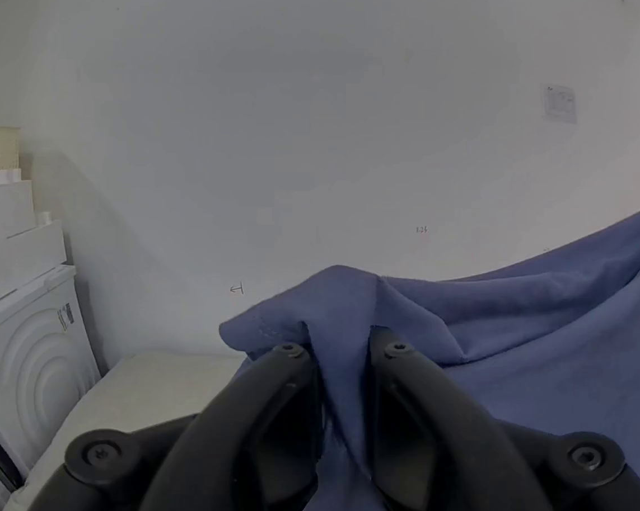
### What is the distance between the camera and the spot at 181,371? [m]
1.003 meters

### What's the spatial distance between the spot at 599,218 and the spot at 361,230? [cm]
121.4 centimeters

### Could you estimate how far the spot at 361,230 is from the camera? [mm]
1067 millimeters

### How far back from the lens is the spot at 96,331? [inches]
44.2 inches

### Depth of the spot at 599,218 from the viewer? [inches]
44.8 inches

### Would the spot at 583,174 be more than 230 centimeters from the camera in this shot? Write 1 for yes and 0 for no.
0

